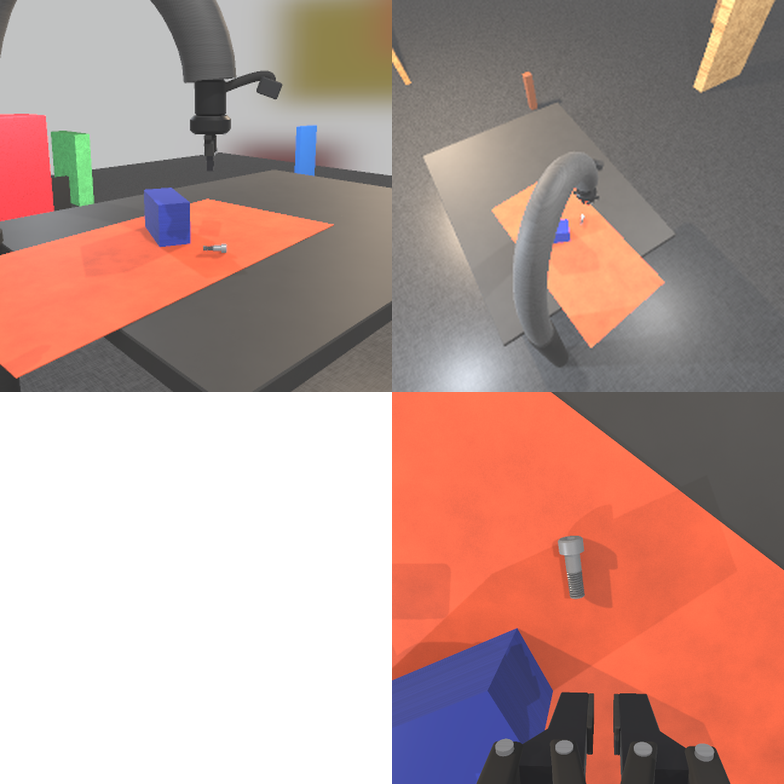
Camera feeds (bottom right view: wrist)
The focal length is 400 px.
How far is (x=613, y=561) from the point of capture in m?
0.26

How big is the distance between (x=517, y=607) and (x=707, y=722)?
16.3cm

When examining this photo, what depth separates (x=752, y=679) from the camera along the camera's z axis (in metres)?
0.28

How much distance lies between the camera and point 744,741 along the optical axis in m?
0.30

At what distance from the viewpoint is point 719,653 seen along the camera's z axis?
0.917ft

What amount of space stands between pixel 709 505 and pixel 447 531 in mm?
164

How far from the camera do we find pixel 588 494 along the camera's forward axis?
246mm

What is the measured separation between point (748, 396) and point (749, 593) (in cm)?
11.8

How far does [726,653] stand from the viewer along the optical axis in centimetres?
27.9

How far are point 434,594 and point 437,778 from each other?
114mm

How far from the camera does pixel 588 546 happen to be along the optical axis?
0.26 meters

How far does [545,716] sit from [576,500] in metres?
0.14

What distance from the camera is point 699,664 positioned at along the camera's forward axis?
0.28m

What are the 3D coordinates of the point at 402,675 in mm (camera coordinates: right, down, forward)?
(-136, 64, 296)

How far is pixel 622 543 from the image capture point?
25.6 cm

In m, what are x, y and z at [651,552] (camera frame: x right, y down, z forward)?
(0.041, -0.023, 0.257)

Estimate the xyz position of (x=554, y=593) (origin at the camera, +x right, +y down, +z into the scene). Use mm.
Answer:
(-23, 4, 269)
